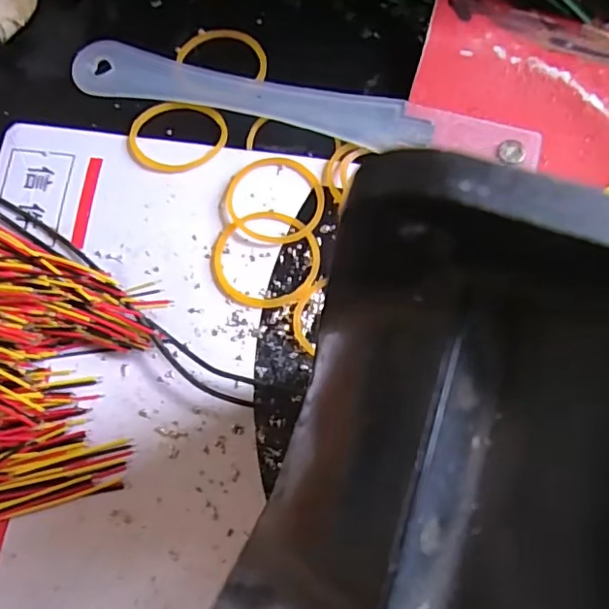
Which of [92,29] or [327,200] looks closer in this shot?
[327,200]

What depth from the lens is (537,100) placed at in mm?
180

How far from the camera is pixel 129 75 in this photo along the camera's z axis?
18.8 cm

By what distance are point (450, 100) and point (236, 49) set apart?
0.247 feet

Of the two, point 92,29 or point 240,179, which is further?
point 92,29

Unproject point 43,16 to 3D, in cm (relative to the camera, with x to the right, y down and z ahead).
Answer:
(-9.1, -10.0, 19.3)

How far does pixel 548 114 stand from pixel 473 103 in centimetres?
2.4

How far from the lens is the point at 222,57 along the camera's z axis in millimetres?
191

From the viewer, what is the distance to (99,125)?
0.18 metres

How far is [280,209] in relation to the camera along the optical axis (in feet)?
0.56

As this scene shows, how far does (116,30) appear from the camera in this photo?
0.637 ft

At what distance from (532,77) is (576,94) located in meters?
0.01

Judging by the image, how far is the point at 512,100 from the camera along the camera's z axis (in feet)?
0.59

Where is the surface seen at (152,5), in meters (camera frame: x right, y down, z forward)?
(-0.054, -0.107, 0.198)

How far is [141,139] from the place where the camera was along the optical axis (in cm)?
17.7

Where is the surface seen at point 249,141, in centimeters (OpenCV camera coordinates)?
(-1.8, -5.3, 18.1)

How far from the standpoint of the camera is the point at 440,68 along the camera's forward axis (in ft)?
0.59

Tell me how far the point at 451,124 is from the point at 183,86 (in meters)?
0.09

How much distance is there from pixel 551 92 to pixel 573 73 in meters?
0.01
